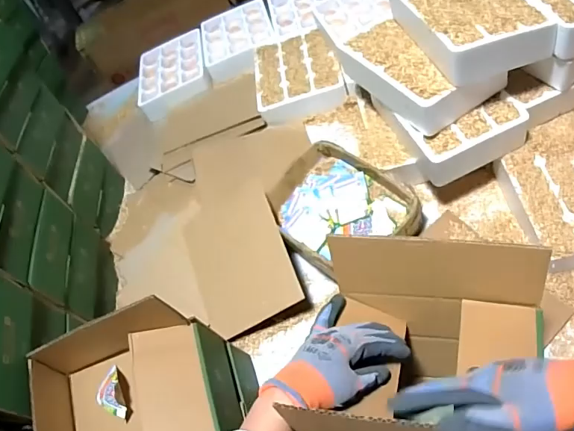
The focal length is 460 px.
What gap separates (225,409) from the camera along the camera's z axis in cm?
53.9

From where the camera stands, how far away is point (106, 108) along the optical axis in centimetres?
125.0

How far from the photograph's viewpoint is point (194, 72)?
1097 millimetres

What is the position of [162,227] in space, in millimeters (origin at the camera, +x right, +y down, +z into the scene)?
(-243, 18, 874)

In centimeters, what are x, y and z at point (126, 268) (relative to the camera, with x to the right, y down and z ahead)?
(-32.8, 9.5, 88.4)

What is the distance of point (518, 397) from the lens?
27.8 centimetres

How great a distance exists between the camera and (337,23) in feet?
3.062

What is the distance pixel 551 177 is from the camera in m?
0.655

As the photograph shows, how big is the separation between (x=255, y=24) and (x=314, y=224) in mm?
645

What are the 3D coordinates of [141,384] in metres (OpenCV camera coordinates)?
(-0.191, 0.200, 0.530)

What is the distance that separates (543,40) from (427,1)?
0.190 meters

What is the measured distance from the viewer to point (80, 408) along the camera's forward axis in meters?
0.587

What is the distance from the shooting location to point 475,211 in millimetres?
740

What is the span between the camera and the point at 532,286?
1.470 ft
